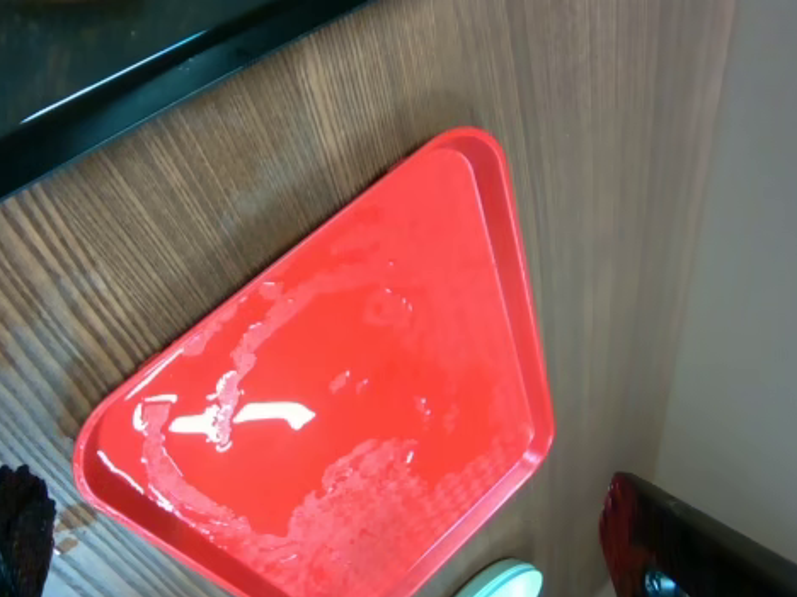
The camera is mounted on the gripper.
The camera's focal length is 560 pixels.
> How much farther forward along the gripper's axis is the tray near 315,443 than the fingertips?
223 millimetres in the pointing direction.
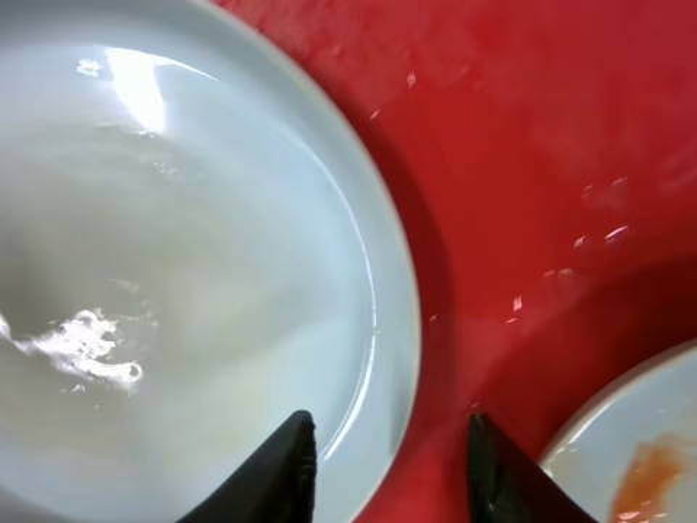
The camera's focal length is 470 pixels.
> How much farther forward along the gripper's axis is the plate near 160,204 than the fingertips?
58 millimetres in the pointing direction.
